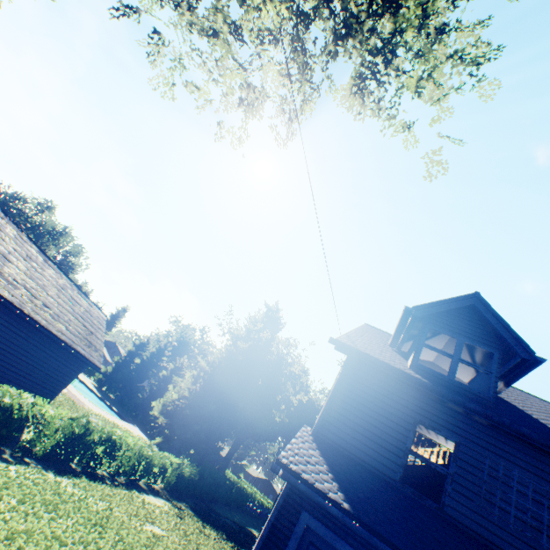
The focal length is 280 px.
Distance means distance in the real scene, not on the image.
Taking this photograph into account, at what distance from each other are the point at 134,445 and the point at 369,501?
14.2 m

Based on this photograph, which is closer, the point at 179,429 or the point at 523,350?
the point at 523,350

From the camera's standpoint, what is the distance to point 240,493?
36.4 metres

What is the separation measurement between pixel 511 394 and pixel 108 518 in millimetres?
14029

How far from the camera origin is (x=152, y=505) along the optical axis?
13591 mm

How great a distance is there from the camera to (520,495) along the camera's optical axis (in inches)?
229

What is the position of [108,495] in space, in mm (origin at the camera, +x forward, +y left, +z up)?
(10867, 6473, -8632)

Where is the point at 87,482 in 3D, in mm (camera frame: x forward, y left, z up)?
(10846, 7273, -8095)

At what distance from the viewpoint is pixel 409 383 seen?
7.36 metres

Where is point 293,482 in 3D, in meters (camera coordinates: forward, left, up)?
(5.19, -0.36, -3.88)

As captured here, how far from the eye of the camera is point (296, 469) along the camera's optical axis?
5.50m

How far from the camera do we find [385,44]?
6137 millimetres

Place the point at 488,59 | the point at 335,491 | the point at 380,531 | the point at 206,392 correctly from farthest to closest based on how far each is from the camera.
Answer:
the point at 206,392, the point at 488,59, the point at 335,491, the point at 380,531

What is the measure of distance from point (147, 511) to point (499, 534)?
13096 mm

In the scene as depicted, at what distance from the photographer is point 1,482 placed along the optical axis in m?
7.13

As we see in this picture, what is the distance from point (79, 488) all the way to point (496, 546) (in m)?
12.5

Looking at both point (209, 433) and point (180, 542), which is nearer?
point (180, 542)

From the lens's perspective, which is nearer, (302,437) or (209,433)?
(302,437)

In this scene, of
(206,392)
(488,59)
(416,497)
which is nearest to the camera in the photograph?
(416,497)

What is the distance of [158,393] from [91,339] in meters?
37.8

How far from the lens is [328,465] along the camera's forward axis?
19.6 feet

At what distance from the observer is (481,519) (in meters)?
5.62

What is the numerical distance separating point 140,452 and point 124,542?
891cm
